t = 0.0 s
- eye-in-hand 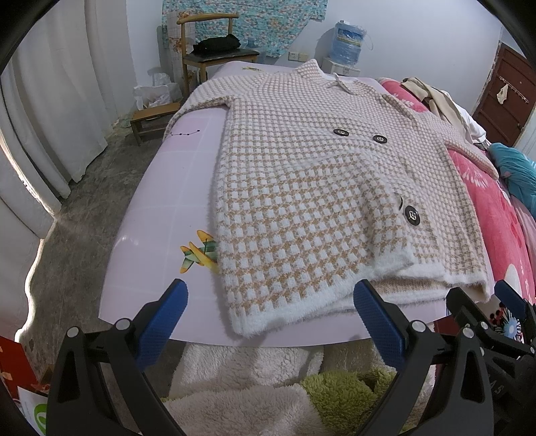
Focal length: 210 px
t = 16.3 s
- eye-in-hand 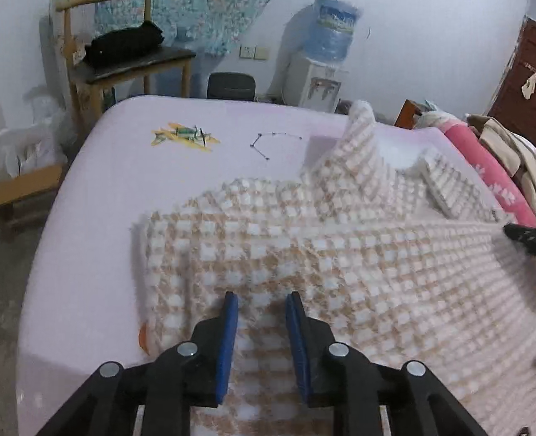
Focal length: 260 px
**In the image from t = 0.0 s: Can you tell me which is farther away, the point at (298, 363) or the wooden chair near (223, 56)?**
wooden chair near (223, 56)

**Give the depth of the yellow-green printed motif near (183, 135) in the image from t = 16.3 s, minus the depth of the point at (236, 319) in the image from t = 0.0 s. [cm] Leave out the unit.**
9.3

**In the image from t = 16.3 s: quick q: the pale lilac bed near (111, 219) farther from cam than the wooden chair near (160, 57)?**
No

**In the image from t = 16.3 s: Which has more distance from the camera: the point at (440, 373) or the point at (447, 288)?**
point at (447, 288)

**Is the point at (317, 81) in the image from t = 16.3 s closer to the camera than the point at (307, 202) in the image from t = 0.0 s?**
No

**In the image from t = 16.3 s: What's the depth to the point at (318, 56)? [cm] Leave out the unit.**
120.2

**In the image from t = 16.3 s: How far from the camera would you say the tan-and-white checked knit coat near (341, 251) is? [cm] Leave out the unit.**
14.9

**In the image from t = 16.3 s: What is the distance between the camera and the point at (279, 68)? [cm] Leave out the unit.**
139.4

